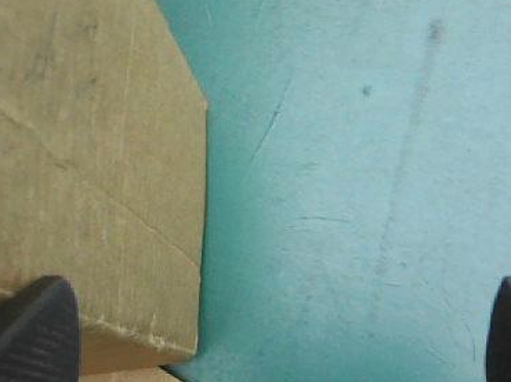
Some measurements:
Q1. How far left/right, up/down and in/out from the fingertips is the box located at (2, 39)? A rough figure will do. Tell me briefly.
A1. That's 5 cm to the left, 5 cm up and 1 cm forward.

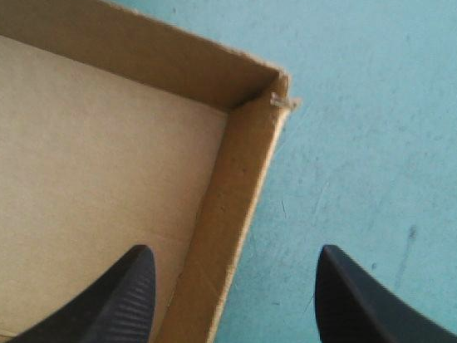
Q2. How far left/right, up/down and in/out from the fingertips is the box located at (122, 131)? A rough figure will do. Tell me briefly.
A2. That's 7 cm to the left, 0 cm up and 15 cm forward.

